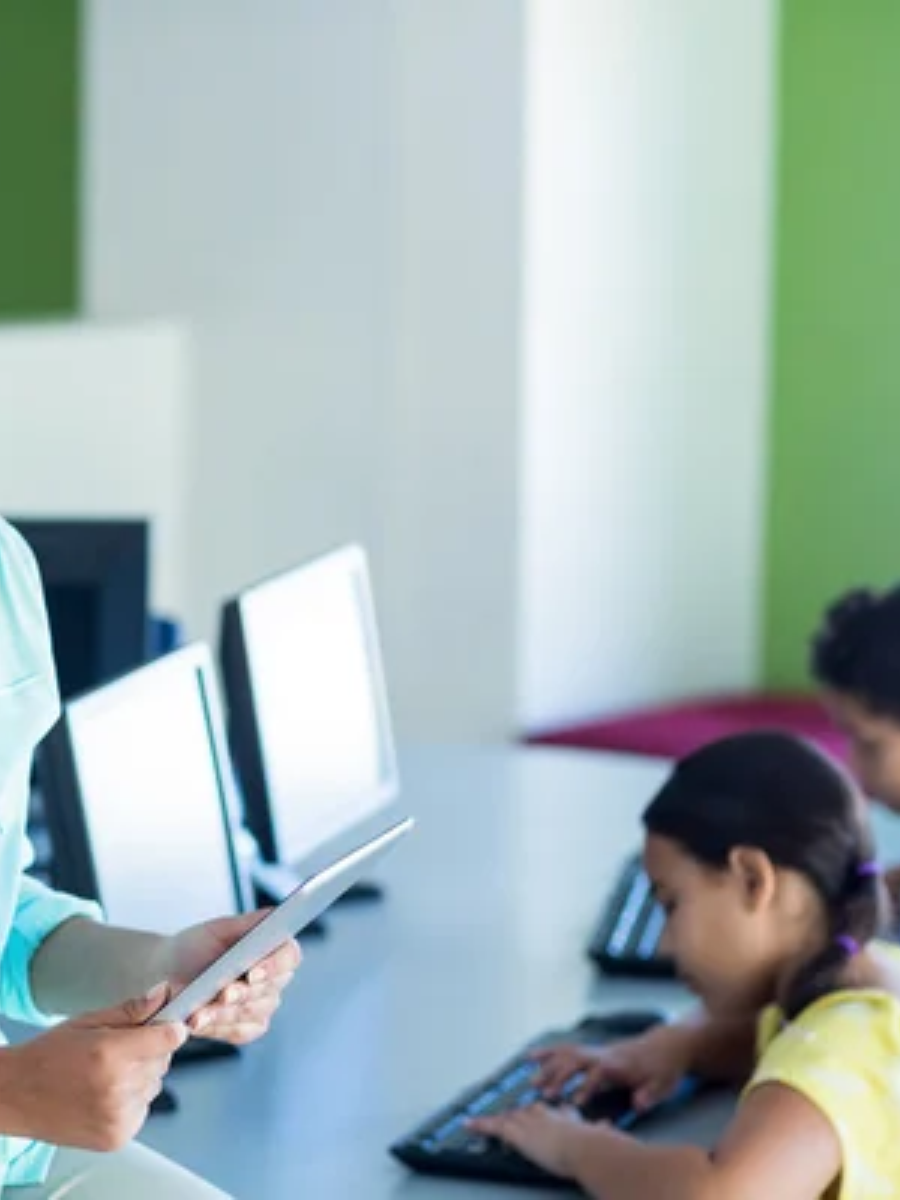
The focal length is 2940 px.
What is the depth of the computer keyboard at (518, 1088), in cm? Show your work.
Endpoints: (439, 1176), (660, 1012)
Actual size: about 22.7 cm
Apparent size = sqrt((660 - 439)^2 + (1176 - 1012)^2) = 275 px
Depth = focal length * actual size / apparent size = 2940 * 22.7 / 275 = 242.7 cm
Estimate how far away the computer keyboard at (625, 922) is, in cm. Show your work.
Endpoints: (638, 851), (655, 977)
Actual size: about 12.7 cm
Apparent size = sqrt((655 - 638)^2 + (977 - 851)^2) = 127 px
Depth = focal length * actual size / apparent size = 2940 * 12.7 / 127 = 294.0 cm
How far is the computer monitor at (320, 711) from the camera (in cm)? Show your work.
Endpoints: (287, 569), (329, 861)
Actual size: about 30.4 cm
Apparent size = sqrt((329 - 287)^2 + (861 - 569)^2) = 295 px
Depth = focal length * actual size / apparent size = 2940 * 30.4 / 295 = 303.0 cm
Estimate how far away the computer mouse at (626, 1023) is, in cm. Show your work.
Endpoints: (576, 1028), (666, 1017)
Actual size: about 8.2 cm
Apparent size = sqrt((666 - 576)^2 + (1028 - 1017)^2) = 91 px
Depth = focal length * actual size / apparent size = 2940 * 8.2 / 91 = 264.9 cm
